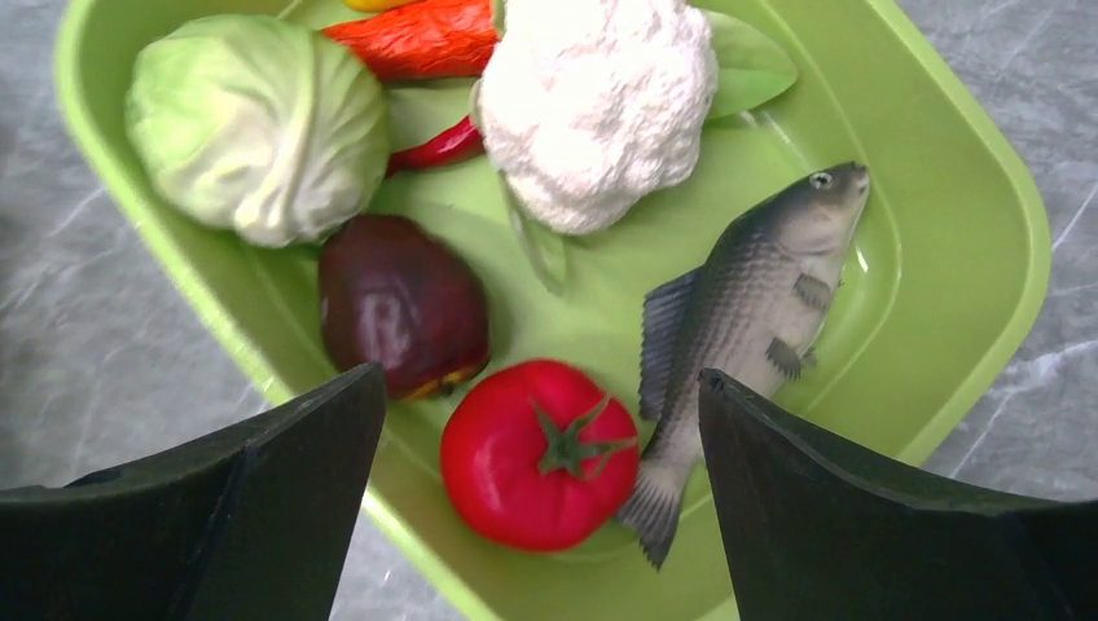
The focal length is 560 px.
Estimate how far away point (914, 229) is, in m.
0.268
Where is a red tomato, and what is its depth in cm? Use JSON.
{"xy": [537, 453], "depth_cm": 21.7}
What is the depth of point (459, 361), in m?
0.228
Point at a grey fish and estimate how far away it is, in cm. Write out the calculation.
Position in the image: (751, 317)
Endpoints: (657, 289), (782, 383)
Span in pixels = sqrt((782 - 657)**2 + (383 - 289)**2) = 156 px
Actual span ~ 7.4 cm
Depth = focal length * actual span / span in pixels = 560 * 7.4 / 156 = 26.6 cm
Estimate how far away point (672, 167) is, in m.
0.237
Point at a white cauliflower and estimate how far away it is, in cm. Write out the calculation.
Position in the image: (597, 97)
Endpoints: (477, 117), (705, 117)
Span in pixels = 705 - 477 = 228 px
Actual span ~ 8.9 cm
Depth = focal length * actual span / span in pixels = 560 * 8.9 / 228 = 21.9 cm
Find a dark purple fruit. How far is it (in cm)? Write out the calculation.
Position in the image: (394, 304)
Endpoints: (403, 217), (403, 397)
Span in pixels = 397 - 217 = 180 px
Actual span ~ 7.7 cm
Depth = focal length * actual span / span in pixels = 560 * 7.7 / 180 = 24.0 cm
